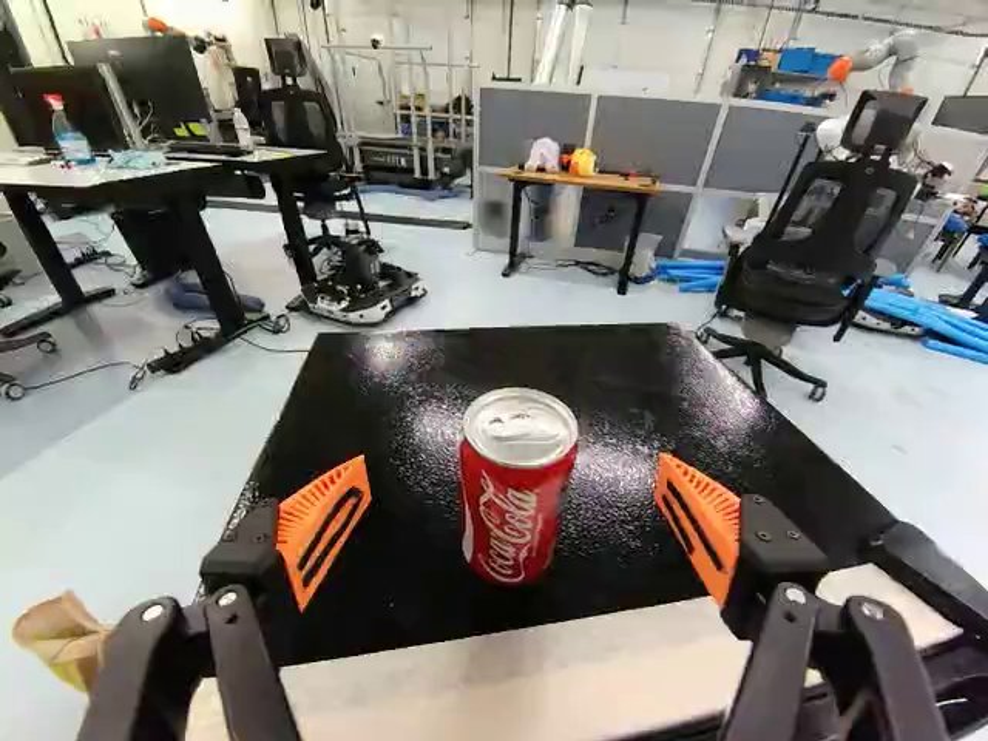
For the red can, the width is 4.7 centimetres.
